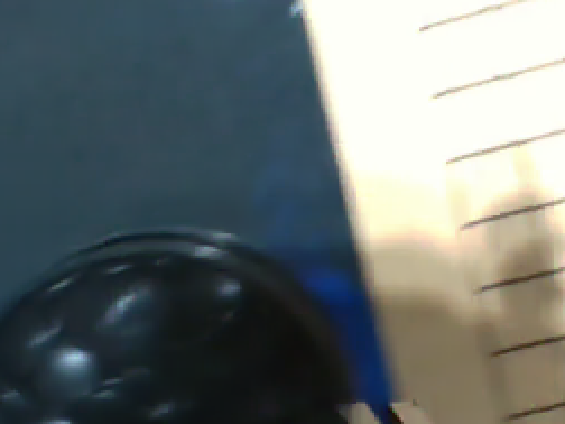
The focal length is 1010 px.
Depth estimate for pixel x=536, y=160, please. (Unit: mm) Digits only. 350
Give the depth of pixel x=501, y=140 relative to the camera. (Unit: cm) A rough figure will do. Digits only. 35
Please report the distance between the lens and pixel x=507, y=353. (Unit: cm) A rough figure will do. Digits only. 36
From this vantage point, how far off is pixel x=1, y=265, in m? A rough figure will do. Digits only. 0.35
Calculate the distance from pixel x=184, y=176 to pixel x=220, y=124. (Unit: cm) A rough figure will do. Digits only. 2
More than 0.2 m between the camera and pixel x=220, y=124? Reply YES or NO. YES
